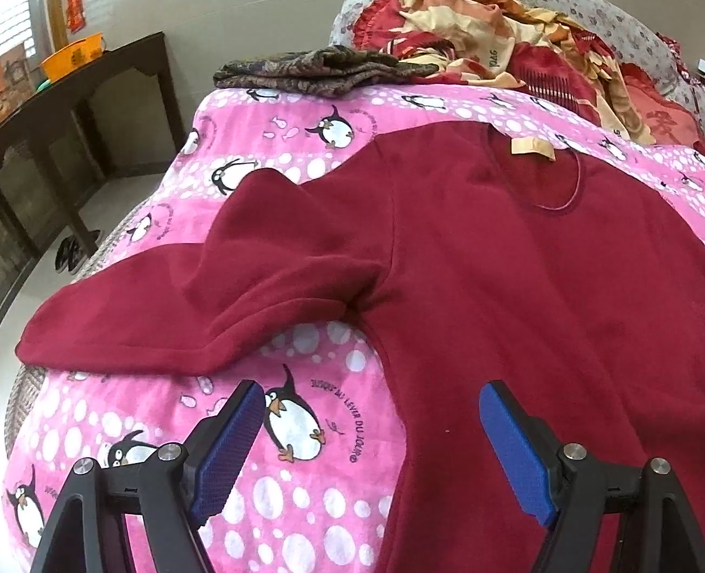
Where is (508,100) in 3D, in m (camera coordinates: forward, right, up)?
(0.380, 0.217, 0.267)

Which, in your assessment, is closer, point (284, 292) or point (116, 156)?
point (284, 292)

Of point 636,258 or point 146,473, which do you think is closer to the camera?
point 146,473

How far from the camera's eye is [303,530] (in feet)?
0.48

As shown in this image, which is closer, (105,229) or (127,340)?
(127,340)

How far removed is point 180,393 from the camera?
0.20m

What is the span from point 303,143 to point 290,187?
0.350 ft

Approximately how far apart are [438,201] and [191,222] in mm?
226

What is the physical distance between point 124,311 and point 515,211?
0.33m

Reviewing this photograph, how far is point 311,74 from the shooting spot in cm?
30.6

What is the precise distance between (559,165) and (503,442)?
0.31 meters

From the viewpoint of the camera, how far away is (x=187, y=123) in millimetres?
1451

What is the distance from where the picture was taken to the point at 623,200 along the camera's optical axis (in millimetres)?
251

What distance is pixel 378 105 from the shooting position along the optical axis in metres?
0.32

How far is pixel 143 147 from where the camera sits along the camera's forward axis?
5.087 feet

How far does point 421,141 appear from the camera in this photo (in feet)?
0.96

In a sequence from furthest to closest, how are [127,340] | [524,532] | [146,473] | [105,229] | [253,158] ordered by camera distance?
[105,229]
[253,158]
[127,340]
[524,532]
[146,473]

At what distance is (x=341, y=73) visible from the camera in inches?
12.18

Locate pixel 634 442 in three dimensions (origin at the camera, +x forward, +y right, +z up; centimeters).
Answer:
(13.2, 17.3, -9.7)

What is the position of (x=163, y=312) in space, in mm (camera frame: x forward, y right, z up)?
(222, -144, -19)

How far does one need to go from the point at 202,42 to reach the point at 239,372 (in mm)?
1629

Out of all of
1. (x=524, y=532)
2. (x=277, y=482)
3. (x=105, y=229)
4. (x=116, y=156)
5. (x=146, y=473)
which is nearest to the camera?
(x=146, y=473)

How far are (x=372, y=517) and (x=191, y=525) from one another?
0.13 metres
